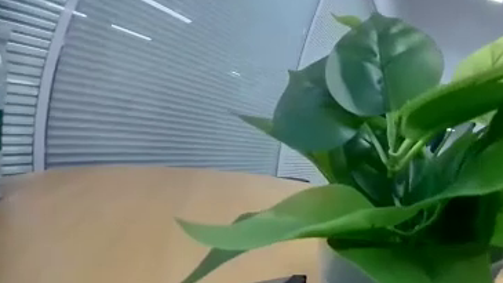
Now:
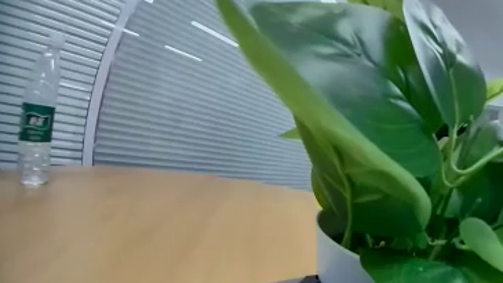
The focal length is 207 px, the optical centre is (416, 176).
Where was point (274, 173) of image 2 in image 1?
[233, 159]
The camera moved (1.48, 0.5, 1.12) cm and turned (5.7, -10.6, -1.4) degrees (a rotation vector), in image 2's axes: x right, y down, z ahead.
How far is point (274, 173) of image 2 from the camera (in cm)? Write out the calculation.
In image 1: (233, 159)
Lens distortion: too large to triangulate
Depth by eye ≈ 92.6 cm
